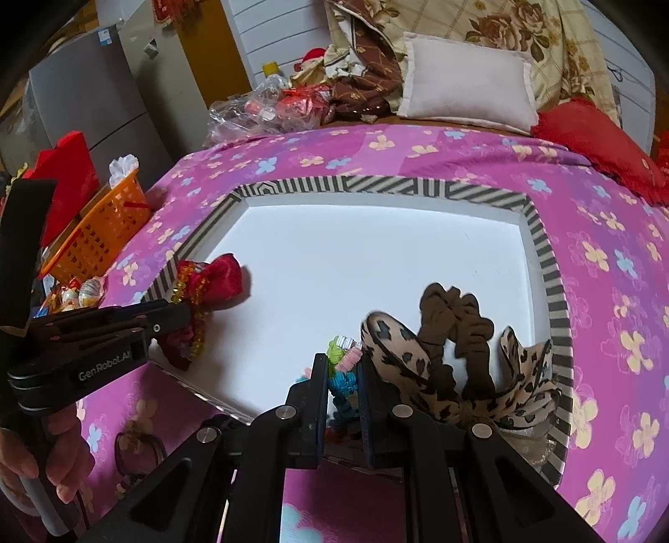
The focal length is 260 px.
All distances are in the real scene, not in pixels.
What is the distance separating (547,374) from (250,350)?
19.6 cm

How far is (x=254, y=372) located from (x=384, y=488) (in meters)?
0.115

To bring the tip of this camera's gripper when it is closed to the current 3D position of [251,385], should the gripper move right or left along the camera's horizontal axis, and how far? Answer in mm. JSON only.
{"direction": "left", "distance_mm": 60}

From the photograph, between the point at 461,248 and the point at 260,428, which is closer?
the point at 260,428

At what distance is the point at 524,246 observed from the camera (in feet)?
0.586

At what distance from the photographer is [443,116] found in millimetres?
522

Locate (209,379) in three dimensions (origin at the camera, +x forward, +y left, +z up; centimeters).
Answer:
(17.3, 9.8, -6.4)

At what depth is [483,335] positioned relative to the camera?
12.5cm

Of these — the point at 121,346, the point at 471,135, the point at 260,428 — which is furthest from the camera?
the point at 471,135

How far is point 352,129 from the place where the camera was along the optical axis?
0.471 metres

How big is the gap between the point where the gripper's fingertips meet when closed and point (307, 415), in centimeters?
5.1

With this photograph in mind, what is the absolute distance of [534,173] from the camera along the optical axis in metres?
0.255

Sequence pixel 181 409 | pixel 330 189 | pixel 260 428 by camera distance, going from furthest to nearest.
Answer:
pixel 330 189 → pixel 181 409 → pixel 260 428

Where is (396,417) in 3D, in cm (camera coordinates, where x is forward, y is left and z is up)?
(7.4, -1.9, -3.8)

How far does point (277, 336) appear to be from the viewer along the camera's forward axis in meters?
0.185

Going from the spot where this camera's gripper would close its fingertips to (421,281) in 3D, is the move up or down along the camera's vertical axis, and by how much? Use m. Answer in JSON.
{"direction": "up", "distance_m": 0.048}

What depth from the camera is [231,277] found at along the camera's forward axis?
0.206 metres

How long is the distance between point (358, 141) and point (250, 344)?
0.399 metres

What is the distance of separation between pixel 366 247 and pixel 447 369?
132 millimetres

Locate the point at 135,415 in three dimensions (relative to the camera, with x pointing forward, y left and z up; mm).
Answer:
(163, 184, -108)

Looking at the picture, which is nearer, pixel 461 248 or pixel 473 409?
pixel 473 409

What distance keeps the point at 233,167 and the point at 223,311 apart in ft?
1.381

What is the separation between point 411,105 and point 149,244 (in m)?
0.722

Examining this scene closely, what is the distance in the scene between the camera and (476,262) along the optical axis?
0.185 metres

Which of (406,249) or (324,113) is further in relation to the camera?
(324,113)

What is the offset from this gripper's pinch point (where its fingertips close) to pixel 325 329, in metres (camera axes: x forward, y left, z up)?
(0.050, 0.009, 0.014)

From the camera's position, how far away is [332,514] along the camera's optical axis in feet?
0.342
